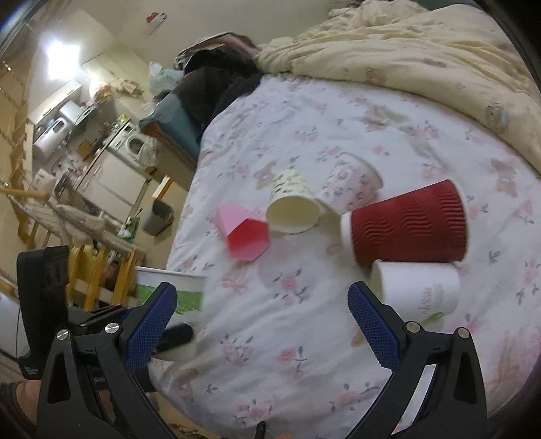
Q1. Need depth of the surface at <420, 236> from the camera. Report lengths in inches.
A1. Approximately 5.6 in

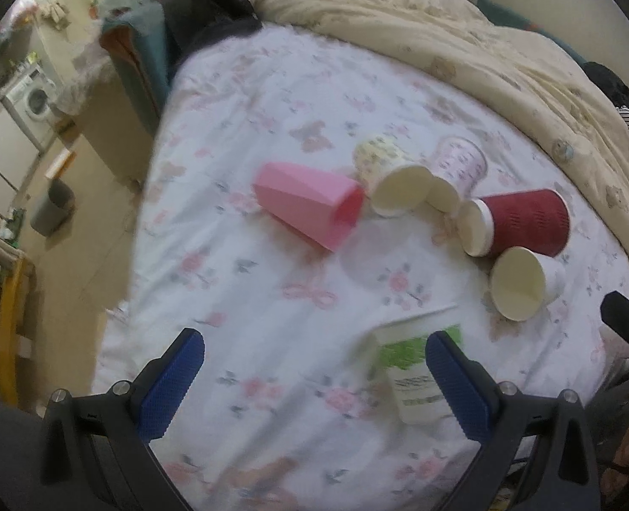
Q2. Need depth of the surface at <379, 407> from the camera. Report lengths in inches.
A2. Approximately 7.2 in

